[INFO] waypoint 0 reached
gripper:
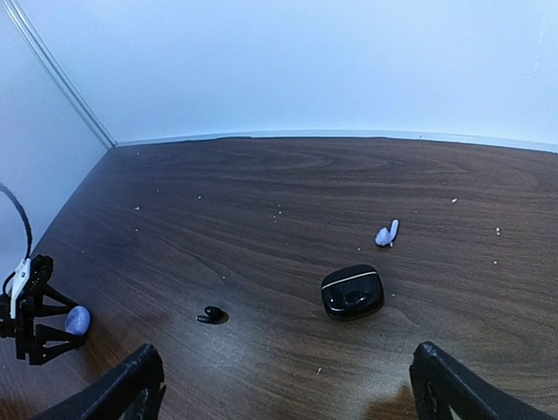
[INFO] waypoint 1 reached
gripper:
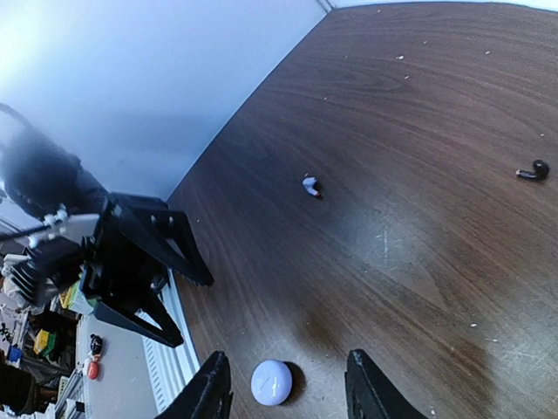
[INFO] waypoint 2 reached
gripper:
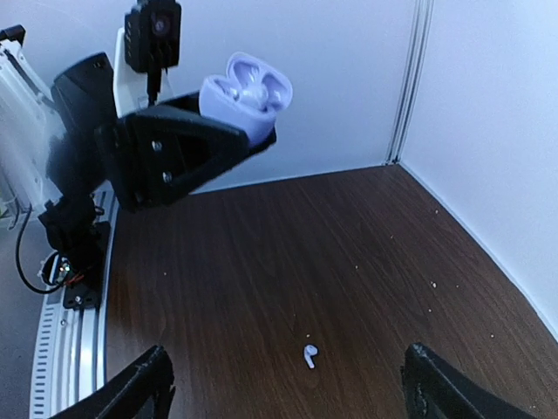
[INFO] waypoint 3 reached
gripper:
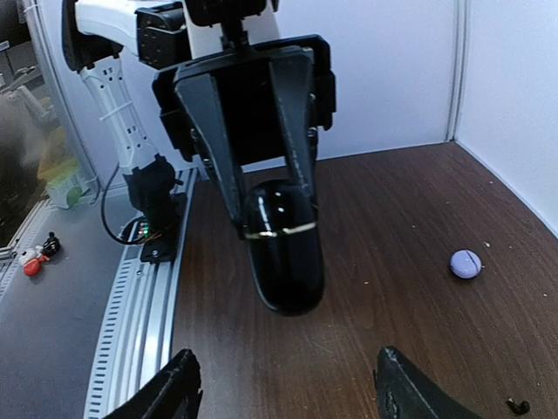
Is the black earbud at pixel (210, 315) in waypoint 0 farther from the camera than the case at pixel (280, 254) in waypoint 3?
Yes
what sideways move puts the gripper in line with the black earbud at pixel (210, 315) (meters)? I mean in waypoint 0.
0.077m to the left
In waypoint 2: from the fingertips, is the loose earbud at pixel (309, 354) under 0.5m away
Yes
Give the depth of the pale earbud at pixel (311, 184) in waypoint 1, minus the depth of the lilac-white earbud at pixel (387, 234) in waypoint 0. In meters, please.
0.099m
